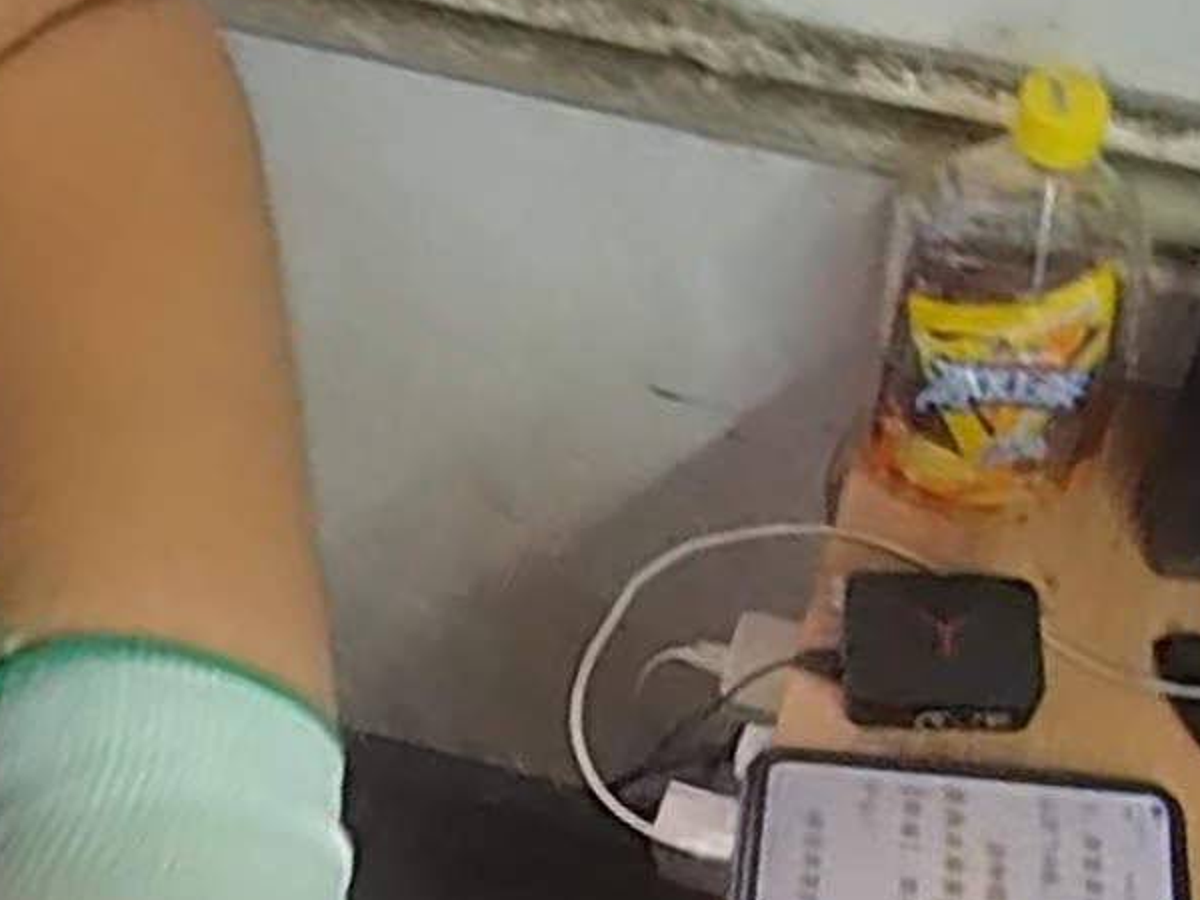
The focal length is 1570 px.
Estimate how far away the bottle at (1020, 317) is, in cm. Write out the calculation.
Opposite edges: (1046, 67), (981, 513)
Physical size ≈ 16.8 cm
Size in pixels = √((1046 - 981)² + (513 - 67)²) = 451 px
Distance from the camera = focal length × physical size / size in pixels = 1570 × 16.8 / 451 = 58.5 cm
